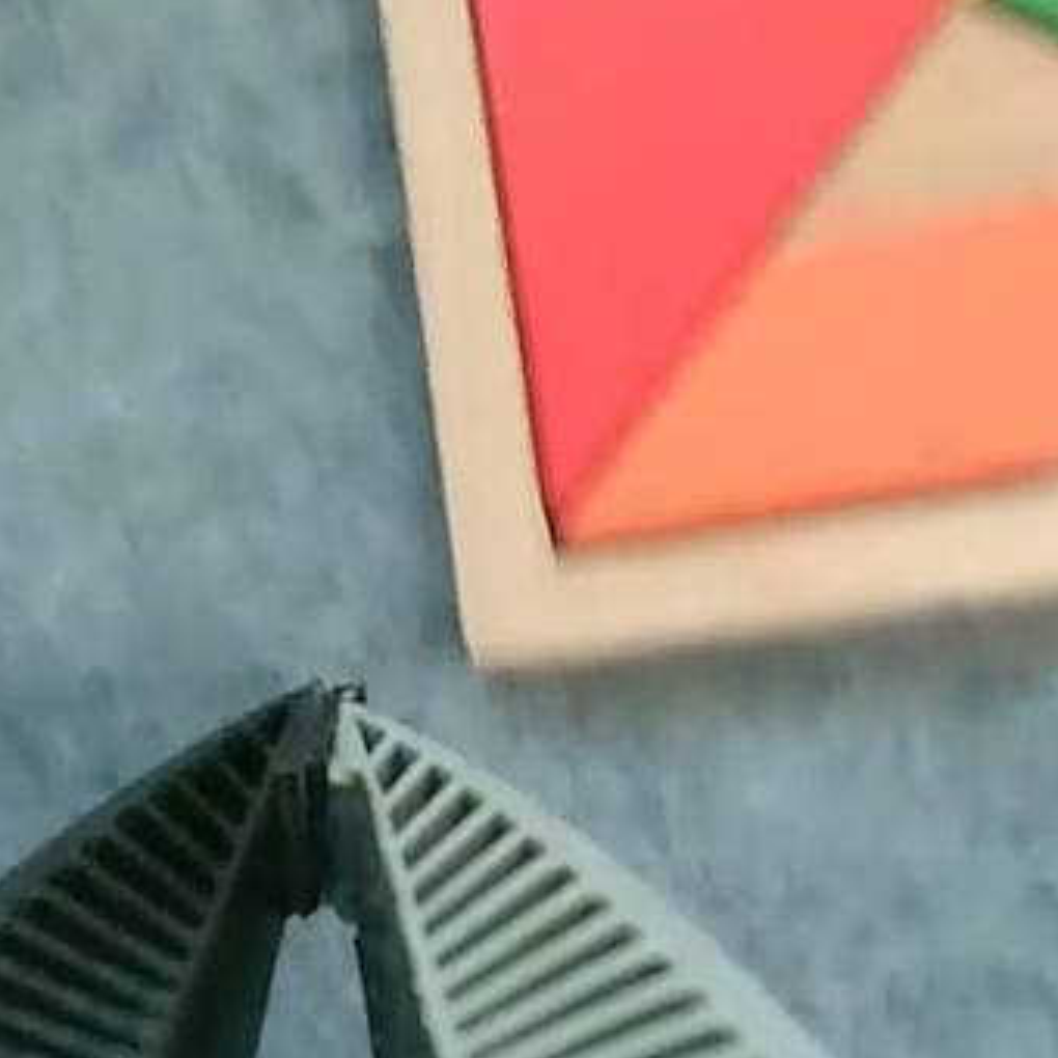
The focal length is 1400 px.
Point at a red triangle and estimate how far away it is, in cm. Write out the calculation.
Position in the image: (689, 42)
Edge pixels: (494, 140), (885, 82)
Span in pixels = √((885 - 494)² + (140 - 82)²) = 395 px
True span ≈ 4.0 cm
Distance = focal length · true span / span in pixels = 1400 · 4.0 / 395 = 14.2 cm
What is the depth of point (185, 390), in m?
0.16
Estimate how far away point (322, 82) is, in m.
0.17
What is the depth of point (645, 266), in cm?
14.4
